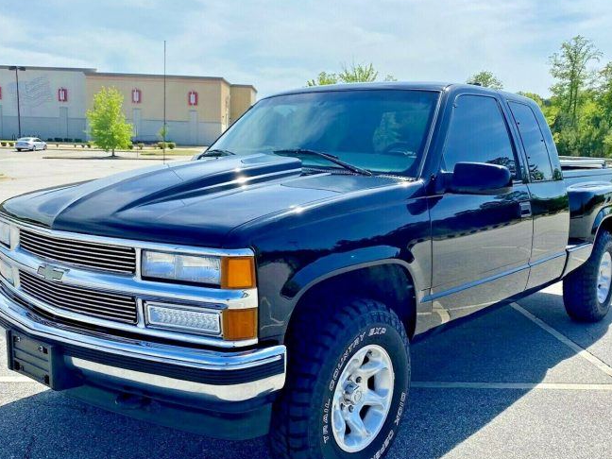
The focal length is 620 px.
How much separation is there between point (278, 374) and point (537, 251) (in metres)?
2.67

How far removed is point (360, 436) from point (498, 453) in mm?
840

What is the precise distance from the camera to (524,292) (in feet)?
14.7

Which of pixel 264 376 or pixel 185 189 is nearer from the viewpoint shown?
pixel 264 376

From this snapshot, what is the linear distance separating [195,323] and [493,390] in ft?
8.32

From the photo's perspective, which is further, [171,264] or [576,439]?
[576,439]

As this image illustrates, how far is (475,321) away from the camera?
581 centimetres

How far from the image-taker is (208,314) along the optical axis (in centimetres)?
236

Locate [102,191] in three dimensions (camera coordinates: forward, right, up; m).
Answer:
(2.97, -0.97, 0.18)

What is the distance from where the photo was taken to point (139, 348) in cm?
245

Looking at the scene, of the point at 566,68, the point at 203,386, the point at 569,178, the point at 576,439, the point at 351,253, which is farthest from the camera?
the point at 566,68

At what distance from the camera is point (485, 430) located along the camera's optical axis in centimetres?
352

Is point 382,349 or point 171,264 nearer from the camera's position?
point 171,264

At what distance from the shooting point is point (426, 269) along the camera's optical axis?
128 inches

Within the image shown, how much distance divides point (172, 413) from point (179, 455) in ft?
2.85

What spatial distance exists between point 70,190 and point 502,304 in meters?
2.90

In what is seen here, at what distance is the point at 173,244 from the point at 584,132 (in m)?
69.0

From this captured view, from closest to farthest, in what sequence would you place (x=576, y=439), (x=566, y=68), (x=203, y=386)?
1. (x=203, y=386)
2. (x=576, y=439)
3. (x=566, y=68)

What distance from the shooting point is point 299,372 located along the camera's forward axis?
2.59m

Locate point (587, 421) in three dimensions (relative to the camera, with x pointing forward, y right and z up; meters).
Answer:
(3.64, 1.69, -1.15)

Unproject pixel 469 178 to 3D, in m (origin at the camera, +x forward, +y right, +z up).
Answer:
(3.28, 0.87, 0.27)

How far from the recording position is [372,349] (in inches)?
115

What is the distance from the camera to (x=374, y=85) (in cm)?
408
